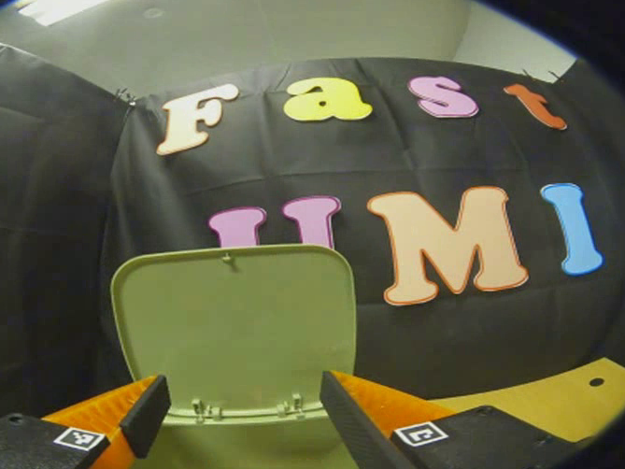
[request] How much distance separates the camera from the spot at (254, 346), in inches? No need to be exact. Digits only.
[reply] 8
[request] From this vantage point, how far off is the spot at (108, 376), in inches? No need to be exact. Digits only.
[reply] 23
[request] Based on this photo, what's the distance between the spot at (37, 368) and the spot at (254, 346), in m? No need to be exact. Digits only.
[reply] 0.62
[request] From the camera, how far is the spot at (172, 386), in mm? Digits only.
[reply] 195
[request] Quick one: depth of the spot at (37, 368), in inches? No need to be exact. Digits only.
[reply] 15
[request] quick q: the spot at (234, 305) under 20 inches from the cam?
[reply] Yes
